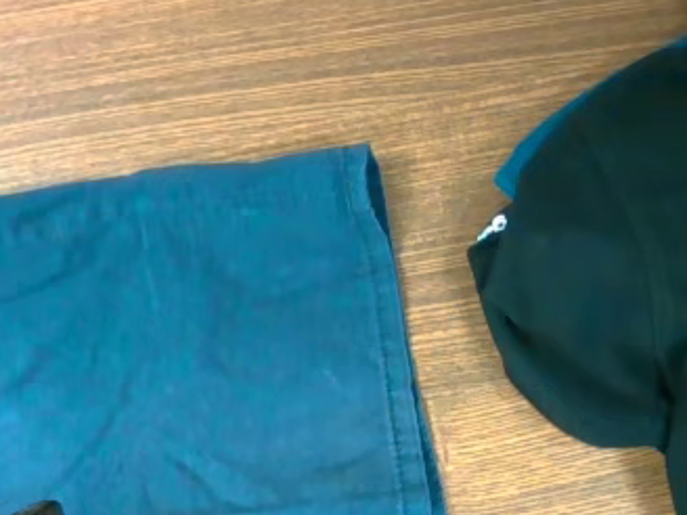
what's the real distance the surface at (231, 482) to the surface at (254, 178)
=> around 5.6 inches
What's the straight distance from the surface at (501, 202) over to the surface at (70, 304)?
=> around 8.3 inches
Distance from the surface at (9, 185) to the surface at (68, 229)?
=> around 1.6 inches
Could you estimate how far the surface at (70, 304) is from the camera?
=> around 13.1 inches
How far does the surface at (68, 229) lie from the point of view of this shot?
=> around 13.5 inches
